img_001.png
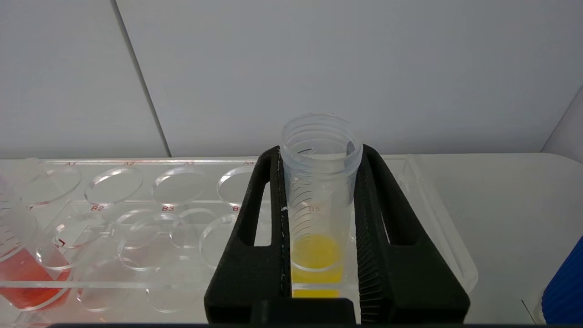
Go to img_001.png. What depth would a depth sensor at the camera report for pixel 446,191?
About 254 mm from the camera.
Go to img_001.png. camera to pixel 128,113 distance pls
284 mm from the camera.
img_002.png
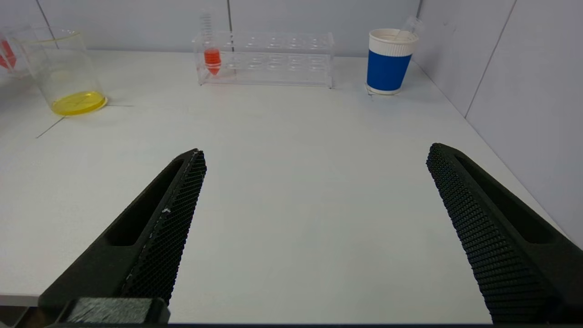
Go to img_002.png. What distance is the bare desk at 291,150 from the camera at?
It's roughly 373 mm from the lens.
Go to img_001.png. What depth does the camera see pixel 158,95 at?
272 mm.
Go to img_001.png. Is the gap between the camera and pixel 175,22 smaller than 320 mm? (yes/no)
Yes.
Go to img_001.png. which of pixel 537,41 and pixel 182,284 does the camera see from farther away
Farther: pixel 537,41
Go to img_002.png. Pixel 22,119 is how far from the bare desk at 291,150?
Roughly 392 mm.
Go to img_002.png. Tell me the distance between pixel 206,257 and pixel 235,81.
I'd say 368 mm.
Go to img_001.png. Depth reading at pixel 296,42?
It's roughly 243 mm from the lens.
